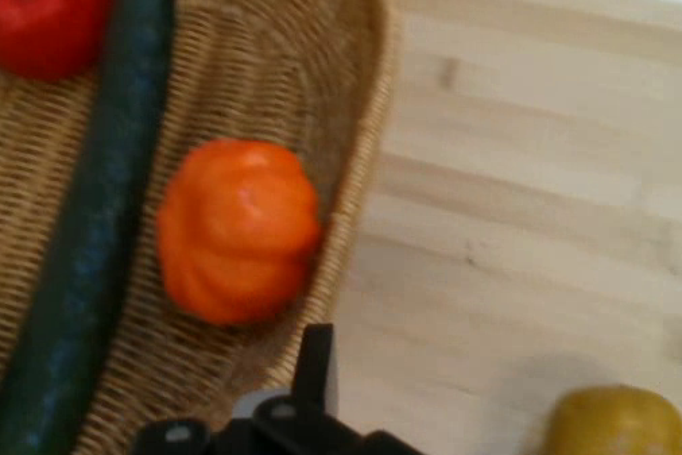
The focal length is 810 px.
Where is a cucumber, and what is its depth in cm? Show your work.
Position in the image: (27, 438)
Endpoints: (63, 199), (139, 222)
Size in pixels = √((139 − 63)² + (222 − 199)²) = 79 px
Physical size ≈ 3.5 cm
Distance = focal length × physical size / size in pixels = 810 × 3.5 / 79 = 35.9 cm
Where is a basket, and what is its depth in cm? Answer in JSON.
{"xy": [285, 53], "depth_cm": 44.7}
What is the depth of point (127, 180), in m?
0.375
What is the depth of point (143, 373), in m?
0.371
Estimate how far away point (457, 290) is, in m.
0.385
